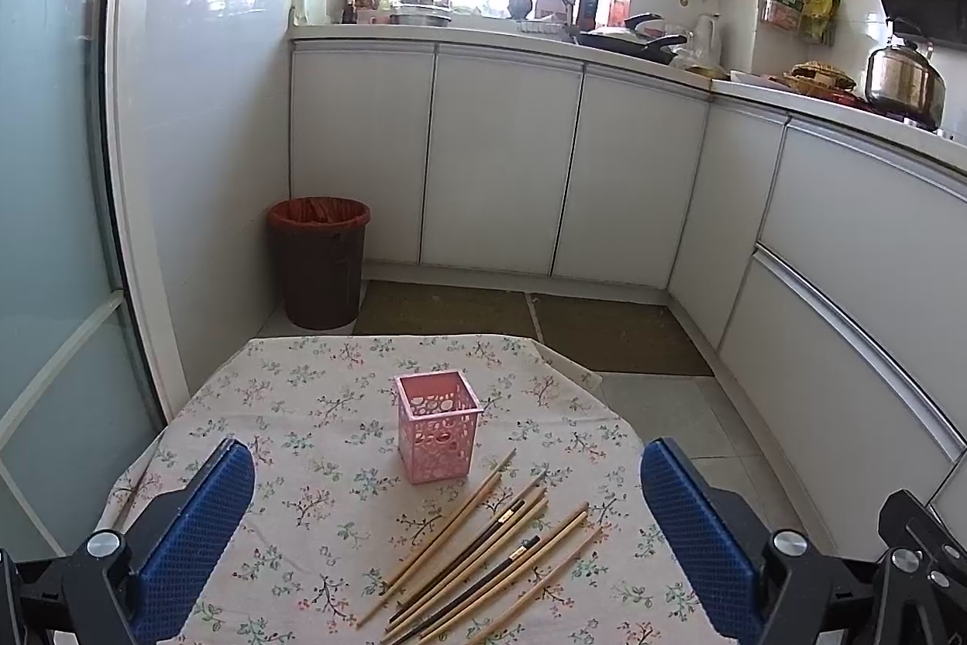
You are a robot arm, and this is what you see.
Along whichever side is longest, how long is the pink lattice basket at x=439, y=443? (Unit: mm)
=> 122 mm
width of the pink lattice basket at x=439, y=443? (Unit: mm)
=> 79 mm
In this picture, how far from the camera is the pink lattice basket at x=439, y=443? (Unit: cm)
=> 49.1 cm
